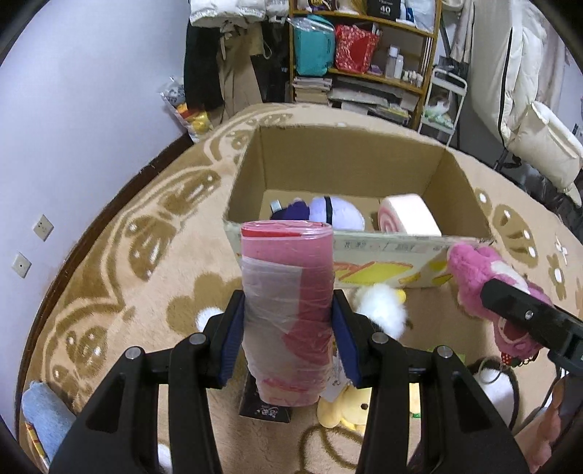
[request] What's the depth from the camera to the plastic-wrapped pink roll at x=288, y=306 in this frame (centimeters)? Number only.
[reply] 10.5
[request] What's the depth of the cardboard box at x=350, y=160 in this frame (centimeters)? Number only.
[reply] 26.0
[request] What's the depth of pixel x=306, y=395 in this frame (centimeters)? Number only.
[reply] 11.0
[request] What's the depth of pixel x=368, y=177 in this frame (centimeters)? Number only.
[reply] 27.8
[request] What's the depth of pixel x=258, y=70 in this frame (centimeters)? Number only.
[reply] 91.4
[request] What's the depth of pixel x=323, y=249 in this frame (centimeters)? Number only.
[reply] 10.4
